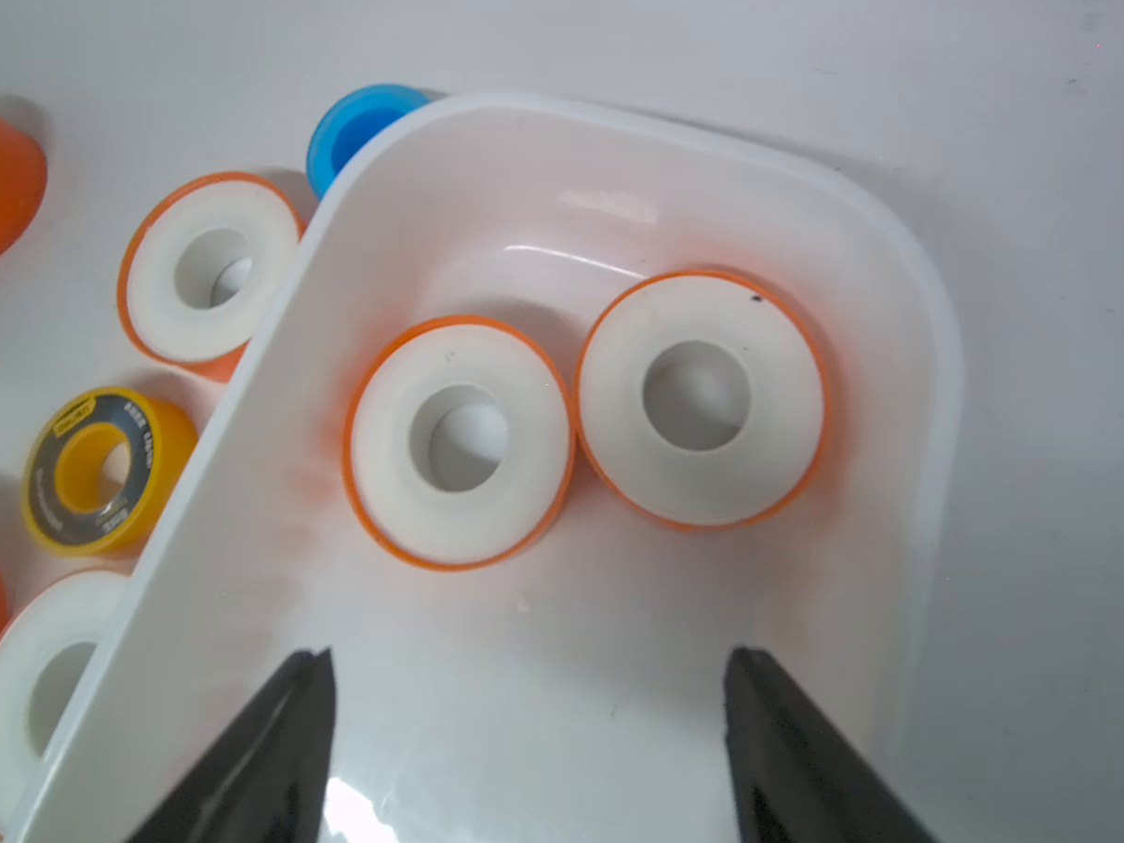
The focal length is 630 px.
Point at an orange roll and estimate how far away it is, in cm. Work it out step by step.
Position in the image: (381, 450)
Endpoints: (349, 424), (573, 464)
Size in pixels = sqrt((573 - 349)^2 + (464 - 424)^2) = 228 px
Physical size: about 7.0 cm
Distance = focal length * physical size / size in pixels = 630 * 7.0 / 228 = 19.3 cm
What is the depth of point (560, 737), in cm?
18.0
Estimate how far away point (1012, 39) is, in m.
0.231
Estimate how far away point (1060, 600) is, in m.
0.174
